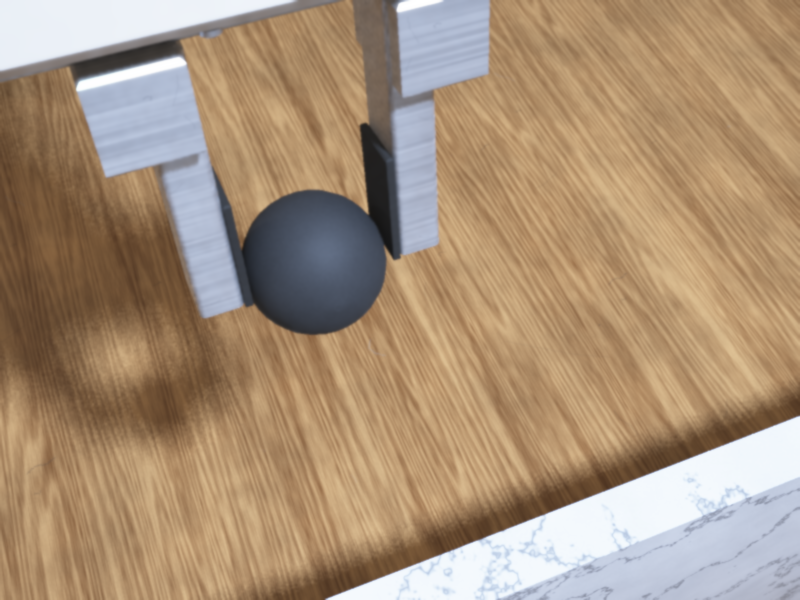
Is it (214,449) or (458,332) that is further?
(458,332)

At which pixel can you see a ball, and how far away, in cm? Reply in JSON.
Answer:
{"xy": [314, 262], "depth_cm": 23.5}

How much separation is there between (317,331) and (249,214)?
1.279 ft

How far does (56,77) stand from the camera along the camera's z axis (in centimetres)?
69.8

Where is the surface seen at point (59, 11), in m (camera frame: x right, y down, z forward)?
(-0.061, -0.051, 0.165)

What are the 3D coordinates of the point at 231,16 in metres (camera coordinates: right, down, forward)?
(-0.032, -0.054, 0.178)

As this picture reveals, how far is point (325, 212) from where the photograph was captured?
240 mm

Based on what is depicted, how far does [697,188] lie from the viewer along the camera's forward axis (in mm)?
651

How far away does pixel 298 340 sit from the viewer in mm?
566

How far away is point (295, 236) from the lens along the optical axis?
0.24 meters

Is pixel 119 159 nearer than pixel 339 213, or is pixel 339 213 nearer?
pixel 119 159

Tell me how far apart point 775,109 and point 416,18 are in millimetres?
580

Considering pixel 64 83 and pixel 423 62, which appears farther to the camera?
pixel 64 83

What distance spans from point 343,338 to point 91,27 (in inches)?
16.00

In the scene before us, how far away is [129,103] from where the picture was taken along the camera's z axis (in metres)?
0.19

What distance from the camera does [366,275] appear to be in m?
0.24

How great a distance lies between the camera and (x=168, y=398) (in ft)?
1.77

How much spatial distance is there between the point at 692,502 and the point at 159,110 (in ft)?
0.74
